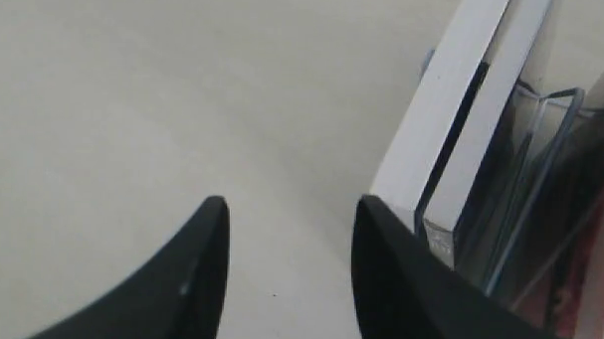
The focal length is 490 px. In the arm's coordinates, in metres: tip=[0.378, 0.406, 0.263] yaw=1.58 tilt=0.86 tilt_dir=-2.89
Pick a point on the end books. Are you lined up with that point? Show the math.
End books: at (476, 52)
Where the gripper would land if lowered straight down: (387, 309)
Gap right in the image ≈ 0.059 m
Gap up in the image ≈ 0.081 m
Image right, in the arm's axes = (cos(yaw), sin(yaw)) = (cos(1.58), sin(1.58)) = (-0.009, 1.000)
Image up, in the arm's axes = (-sin(yaw), cos(yaw)) = (-1.000, -0.009)
Move = gap right * image right + gap up * image up = 0.059 * (-0.009, 1.000) + 0.081 * (-1.000, -0.009) = (-0.082, 0.058) m
Target = tip + move = (0.378, 0.406) + (-0.082, 0.058) = (0.296, 0.464) m
Distance to move = sqrt((-0.082)^2 + 0.058^2) = 0.100 m
Lined up (within 0.02 m)? 0.100 >= 0.02, so no
